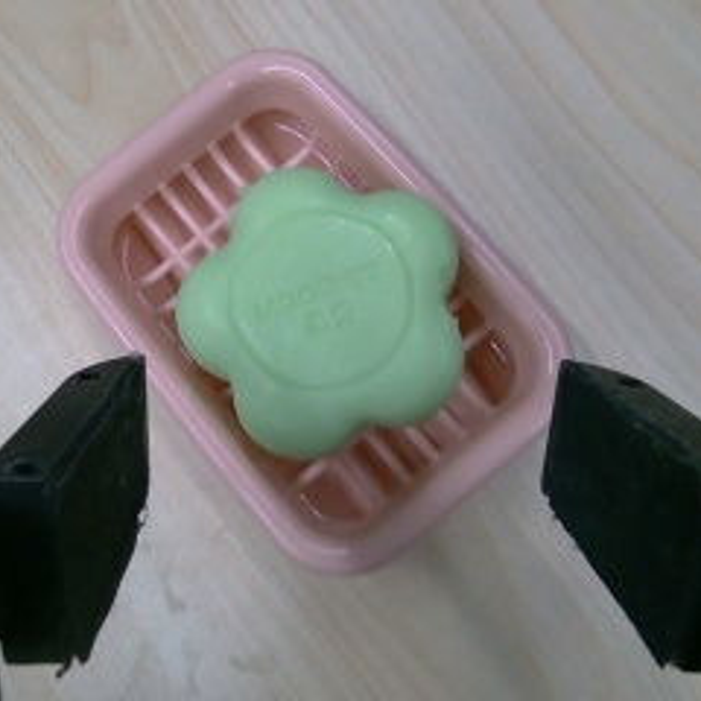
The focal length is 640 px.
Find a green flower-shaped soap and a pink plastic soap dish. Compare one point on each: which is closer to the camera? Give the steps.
Green flower-shaped soap: at (319, 325), depth ~ 13.3 cm
Pink plastic soap dish: at (270, 118), depth ~ 17.4 cm
Compare the depths: 13.3 < 17.4
Closer to the camera: green flower-shaped soap
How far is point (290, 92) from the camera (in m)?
0.165
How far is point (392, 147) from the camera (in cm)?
15.9
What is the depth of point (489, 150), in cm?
18.8
